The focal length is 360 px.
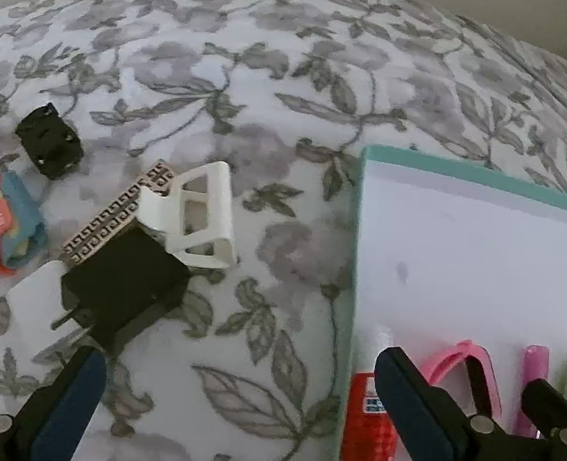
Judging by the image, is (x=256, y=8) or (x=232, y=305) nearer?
(x=232, y=305)

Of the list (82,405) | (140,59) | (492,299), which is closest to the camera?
(82,405)

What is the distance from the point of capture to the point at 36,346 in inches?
5.41

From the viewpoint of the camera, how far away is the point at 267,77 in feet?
0.818

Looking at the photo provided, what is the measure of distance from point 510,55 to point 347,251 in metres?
0.353

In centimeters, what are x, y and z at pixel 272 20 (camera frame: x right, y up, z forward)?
(-0.4, 19.8, 29.4)

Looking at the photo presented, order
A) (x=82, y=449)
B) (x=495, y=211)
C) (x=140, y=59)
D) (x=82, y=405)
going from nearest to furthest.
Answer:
(x=82, y=405) → (x=82, y=449) → (x=495, y=211) → (x=140, y=59)

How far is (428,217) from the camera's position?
212 mm

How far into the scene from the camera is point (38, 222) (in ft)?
0.587

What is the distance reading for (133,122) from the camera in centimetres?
23.0

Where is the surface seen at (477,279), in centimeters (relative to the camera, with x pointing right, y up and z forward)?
(12.2, -2.8, 19.8)

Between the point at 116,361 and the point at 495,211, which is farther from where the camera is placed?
the point at 495,211

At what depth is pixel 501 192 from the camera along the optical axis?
0.213 m

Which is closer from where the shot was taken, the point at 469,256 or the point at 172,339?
the point at 172,339

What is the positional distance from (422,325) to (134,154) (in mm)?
208

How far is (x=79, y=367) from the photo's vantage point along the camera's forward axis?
0.272ft

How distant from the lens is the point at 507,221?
0.218 metres

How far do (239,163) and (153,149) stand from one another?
0.059 metres

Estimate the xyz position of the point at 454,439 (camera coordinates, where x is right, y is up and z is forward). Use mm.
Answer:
(42, -47, 65)

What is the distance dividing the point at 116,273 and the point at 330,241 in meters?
0.117

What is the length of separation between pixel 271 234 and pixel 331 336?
2.59 inches

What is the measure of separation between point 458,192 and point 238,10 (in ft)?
0.849

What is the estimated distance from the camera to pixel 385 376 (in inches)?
4.04
